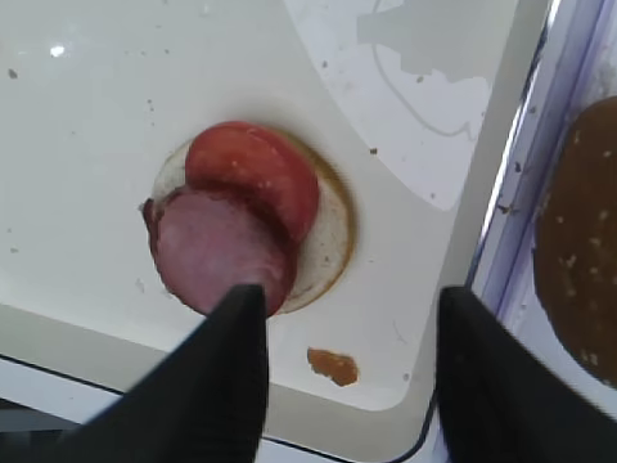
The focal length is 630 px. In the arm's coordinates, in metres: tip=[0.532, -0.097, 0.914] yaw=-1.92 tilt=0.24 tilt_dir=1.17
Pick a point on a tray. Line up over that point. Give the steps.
Tray: at (111, 27)
Spot straight below the gripper: (434, 123)
Offset right in the image: about -0.133 m
Offset up in the image: about 0.031 m
Image right, in the arm's axes = (cos(yaw), sin(yaw)) = (cos(-1.92), sin(-1.92)) = (-0.342, -0.940)
Image up, in the arm's axes = (-sin(yaw), cos(yaw)) = (0.940, -0.342)
Move = offset right * image right + offset up * image up = -0.133 * (-0.342, -0.940) + 0.031 * (0.940, -0.342) = (0.075, 0.114) m
Goal = tip + move = (0.532, -0.097) + (0.075, 0.114) = (0.607, 0.017) m
Length of the move = sqrt(0.075^2 + 0.114^2) = 0.136 m
Lined up before moving (within 0.02 m)? 0.136 >= 0.02, so no
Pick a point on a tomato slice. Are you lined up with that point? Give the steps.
Tomato slice: at (242, 154)
Spot straight below the gripper: (434, 123)
Offset right in the image: about -0.069 m
Offset up in the image: about -0.010 m
Image right, in the arm's axes = (cos(yaw), sin(yaw)) = (cos(-1.92), sin(-1.92)) = (-0.342, -0.940)
Image up, in the arm's axes = (-sin(yaw), cos(yaw)) = (0.940, -0.342)
Move = offset right * image right + offset up * image up = -0.069 * (-0.342, -0.940) + (-0.010) * (0.940, -0.342) = (0.014, 0.068) m
Goal = tip + move = (0.532, -0.097) + (0.014, 0.068) = (0.546, -0.029) m
Length of the move = sqrt(0.014^2 + 0.068^2) = 0.069 m
Lined up (within 0.02 m)? 0.069 >= 0.02, so no
